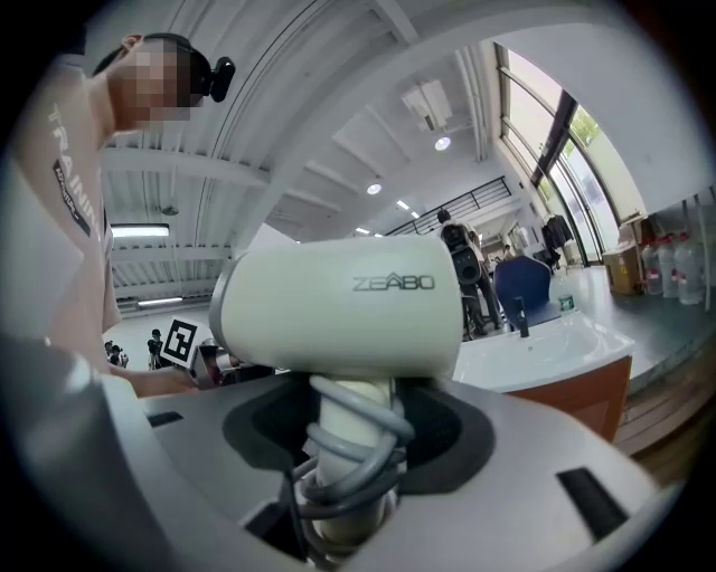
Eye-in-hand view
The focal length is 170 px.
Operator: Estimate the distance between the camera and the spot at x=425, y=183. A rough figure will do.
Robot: about 5.9 meters
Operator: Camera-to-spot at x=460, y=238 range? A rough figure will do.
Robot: about 1.9 meters
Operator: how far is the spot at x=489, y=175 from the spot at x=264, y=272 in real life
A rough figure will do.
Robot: about 7.6 meters
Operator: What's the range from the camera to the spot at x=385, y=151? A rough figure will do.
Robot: about 5.2 meters
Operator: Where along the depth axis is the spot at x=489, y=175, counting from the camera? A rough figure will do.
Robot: about 4.5 meters
